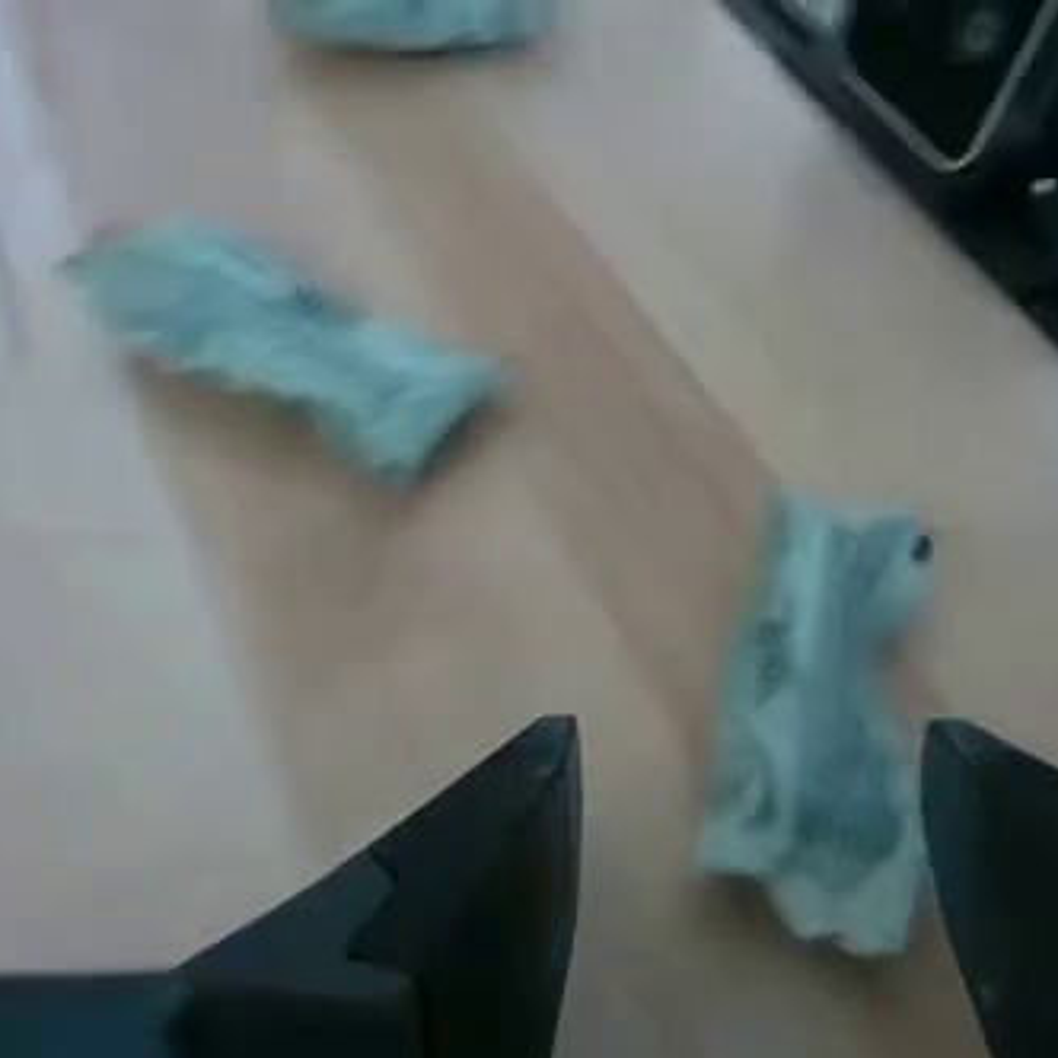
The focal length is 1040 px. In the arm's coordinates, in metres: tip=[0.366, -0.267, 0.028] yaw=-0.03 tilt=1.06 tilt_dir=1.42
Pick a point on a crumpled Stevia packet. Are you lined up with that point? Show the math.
Crumpled Stevia packet: pixel (814, 721)
Where the gripper would land, going straight down: (732, 813)
Offset right in the picture ≈ 0.010 m
Offset up in the picture ≈ 0.011 m
Picture right, in the arm's axes = (cos(yaw), sin(yaw)) = (cos(-0.03), sin(-0.03)) = (1.000, -0.030)
Picture up, in the arm's axes = (-sin(yaw), cos(yaw)) = (0.030, 1.000)
Move = offset right × picture right + offset up × picture up = 0.010 × (1.000, -0.030) + 0.011 × (0.030, 1.000) = (0.010, 0.011) m
New position = tip + move = (0.366, -0.267) + (0.010, 0.011) = (0.376, -0.256) m
Distance to move = √(0.010² + 0.011²) = 0.015 m
Lined up (within 0.02 m)? 0.015 < 0.02, so yes
